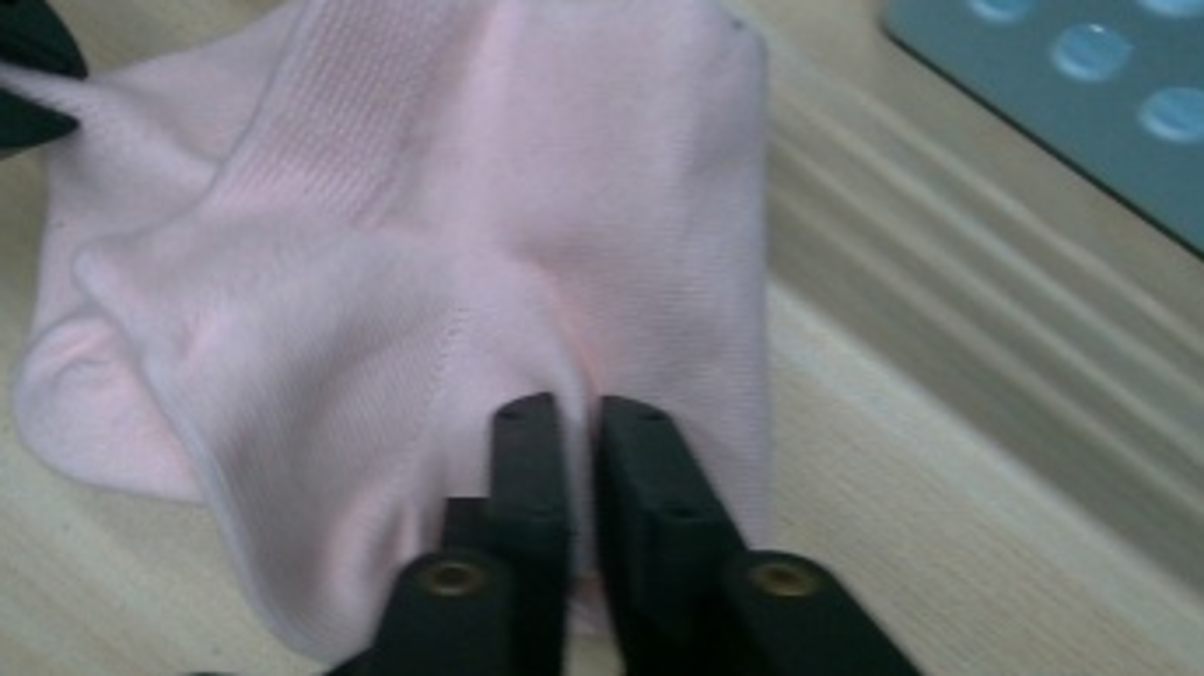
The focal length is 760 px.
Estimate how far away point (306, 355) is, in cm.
8.8
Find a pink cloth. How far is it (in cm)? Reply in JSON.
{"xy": [404, 218], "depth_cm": 9.8}
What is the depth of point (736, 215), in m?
0.10
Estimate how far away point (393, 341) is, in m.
0.10
